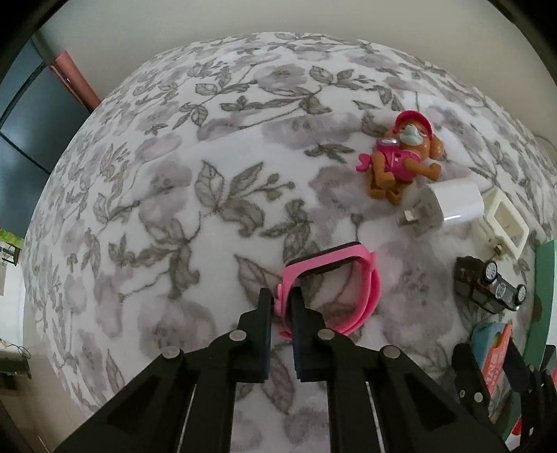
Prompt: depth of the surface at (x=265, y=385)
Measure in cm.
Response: I'd estimate 11.0 cm.

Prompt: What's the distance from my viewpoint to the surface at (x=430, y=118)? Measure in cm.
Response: Roughly 15.0 cm.

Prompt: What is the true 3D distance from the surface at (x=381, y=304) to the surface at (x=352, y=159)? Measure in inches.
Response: Looks like 4.2 in.

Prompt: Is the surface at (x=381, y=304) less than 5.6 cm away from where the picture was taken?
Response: nope

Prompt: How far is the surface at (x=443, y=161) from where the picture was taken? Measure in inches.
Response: 5.3 in or so.

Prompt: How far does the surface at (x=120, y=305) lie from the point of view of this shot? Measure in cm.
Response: It's 14.1 cm away.

